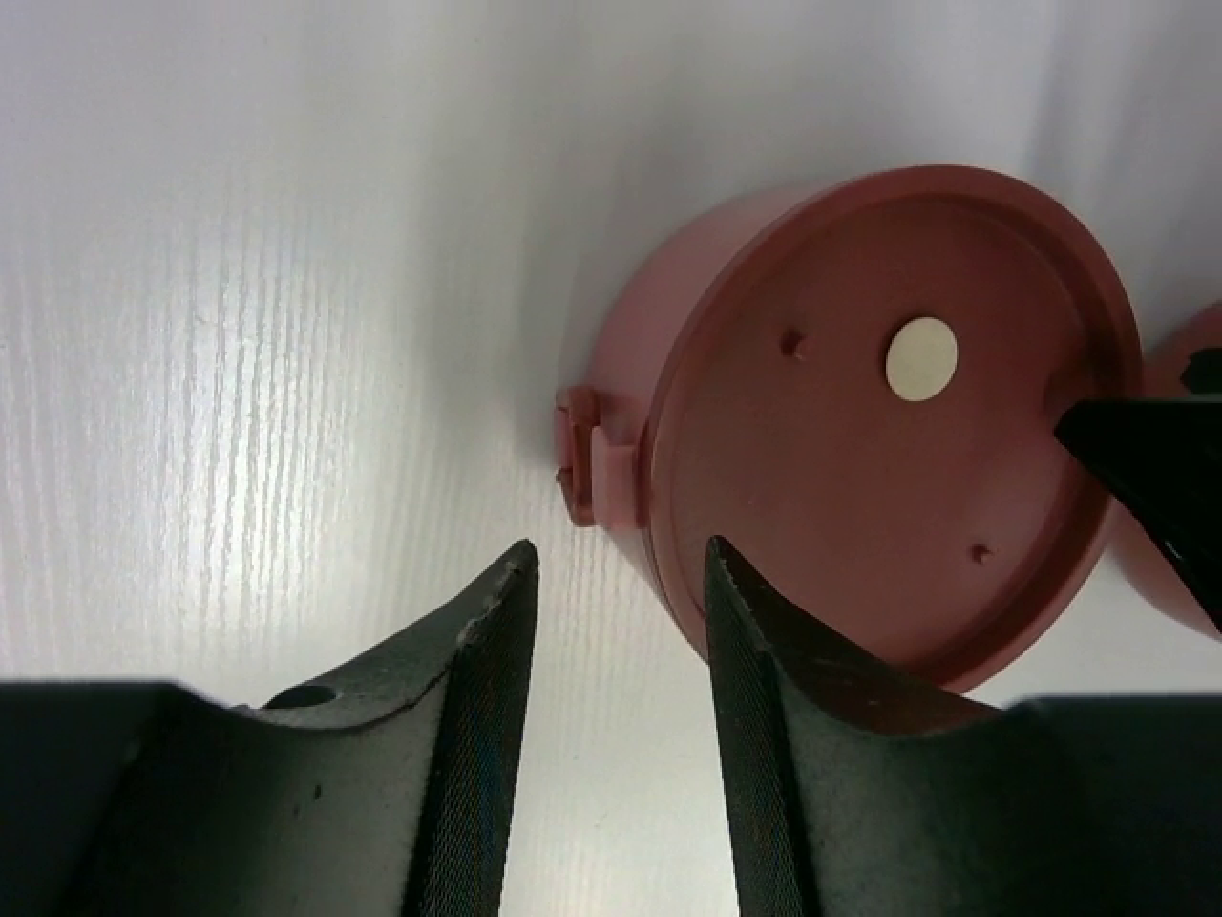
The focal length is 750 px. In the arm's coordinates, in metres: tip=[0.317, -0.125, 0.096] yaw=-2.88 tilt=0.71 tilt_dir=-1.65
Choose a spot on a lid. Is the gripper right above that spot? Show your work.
Lid: at (863, 392)
Spot straight below the gripper: (538, 463)
Error right in the image ≈ 0.072 m
Error up in the image ≈ 0.026 m
Image right, in the arm's axes = (cos(yaw), sin(yaw)) = (cos(-2.88), sin(-2.88)) = (-0.966, -0.259)
Image up, in the arm's axes = (-sin(yaw), cos(yaw)) = (0.259, -0.966)
Move = error right · image right + error up · image up = 0.072 · (-0.966, -0.259) + 0.026 · (0.259, -0.966) = (-0.063, -0.044) m
Target = tip + move = (0.317, -0.125) + (-0.063, -0.044) = (0.254, -0.169) m
Length of the move = √((-0.063)² + (-0.044)²) = 0.077 m
Lined up (within 0.02 m)? 0.077 ≥ 0.02, so no
